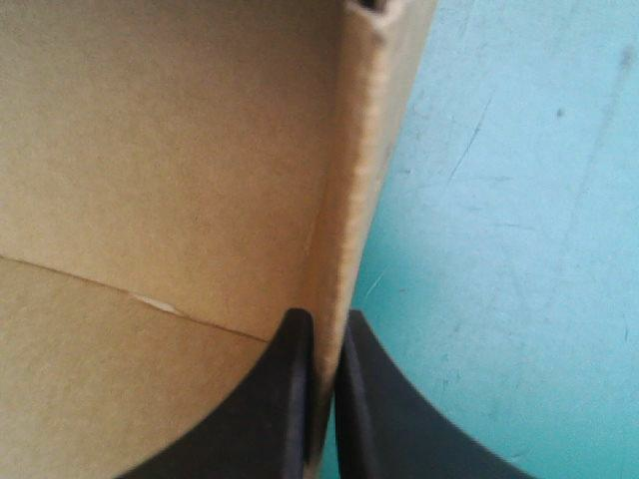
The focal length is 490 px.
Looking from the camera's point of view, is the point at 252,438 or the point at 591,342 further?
the point at 591,342

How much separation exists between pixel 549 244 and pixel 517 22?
9.9 centimetres

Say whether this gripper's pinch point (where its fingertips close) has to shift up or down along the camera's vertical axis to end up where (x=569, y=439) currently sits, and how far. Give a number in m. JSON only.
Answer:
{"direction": "down", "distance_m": 0.069}

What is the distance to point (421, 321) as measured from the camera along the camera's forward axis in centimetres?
22.7

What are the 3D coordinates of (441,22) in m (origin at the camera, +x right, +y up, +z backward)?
(0.055, 0.086, -0.220)

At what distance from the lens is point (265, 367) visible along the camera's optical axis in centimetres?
9.1

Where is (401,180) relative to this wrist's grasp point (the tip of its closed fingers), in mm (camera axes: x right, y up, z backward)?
(37, 49, -103)

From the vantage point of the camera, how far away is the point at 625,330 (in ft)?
0.722

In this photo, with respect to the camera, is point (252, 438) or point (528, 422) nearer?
point (252, 438)

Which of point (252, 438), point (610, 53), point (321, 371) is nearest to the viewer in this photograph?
point (252, 438)

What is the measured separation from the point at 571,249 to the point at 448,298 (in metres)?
0.057

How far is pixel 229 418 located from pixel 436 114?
0.180 meters

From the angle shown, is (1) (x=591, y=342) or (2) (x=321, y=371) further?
(1) (x=591, y=342)

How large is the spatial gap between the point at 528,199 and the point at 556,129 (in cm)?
3.3

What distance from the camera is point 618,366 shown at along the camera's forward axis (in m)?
0.221

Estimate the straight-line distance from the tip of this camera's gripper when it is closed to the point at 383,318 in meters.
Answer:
0.111

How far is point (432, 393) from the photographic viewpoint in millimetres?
228

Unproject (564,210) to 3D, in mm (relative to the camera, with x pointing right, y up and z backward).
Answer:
(109, 3, -219)

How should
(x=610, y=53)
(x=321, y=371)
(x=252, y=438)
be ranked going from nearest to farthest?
(x=252, y=438)
(x=321, y=371)
(x=610, y=53)

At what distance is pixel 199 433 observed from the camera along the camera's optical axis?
70mm

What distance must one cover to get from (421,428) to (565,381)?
0.603 ft

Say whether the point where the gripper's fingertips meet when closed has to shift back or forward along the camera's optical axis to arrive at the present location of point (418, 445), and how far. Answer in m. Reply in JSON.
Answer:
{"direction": "back", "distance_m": 0.055}

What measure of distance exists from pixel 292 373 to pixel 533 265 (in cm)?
16.7

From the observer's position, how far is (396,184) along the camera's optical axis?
22.5 centimetres

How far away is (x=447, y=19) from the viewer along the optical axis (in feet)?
0.722

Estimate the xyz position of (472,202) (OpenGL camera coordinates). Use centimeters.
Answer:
(7.0, 0.6, -22.3)

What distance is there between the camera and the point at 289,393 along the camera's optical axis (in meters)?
0.082
